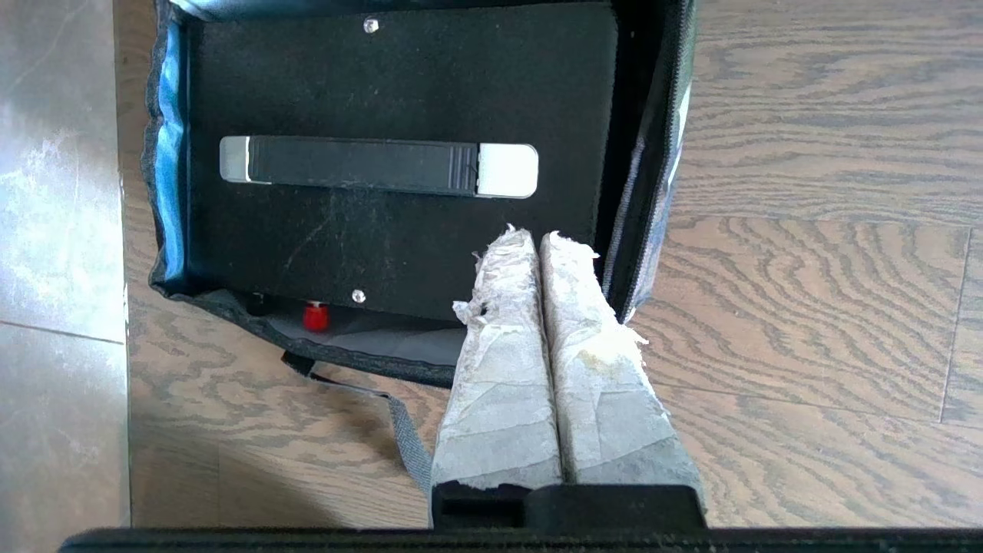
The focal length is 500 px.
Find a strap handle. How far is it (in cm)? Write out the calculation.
Location: (362, 164)
Edge pixels: (377, 190), (379, 140)
Apparent size = √((379 - 377)² + (190 - 140)²) = 50 px
Actual size ≈ 2.5 cm
Distance = focal length · actual size / apparent size = 500 · 2.5 / 50 = 25.0 cm
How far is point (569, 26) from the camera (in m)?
0.235
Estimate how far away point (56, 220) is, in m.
0.563
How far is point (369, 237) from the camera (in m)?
0.275
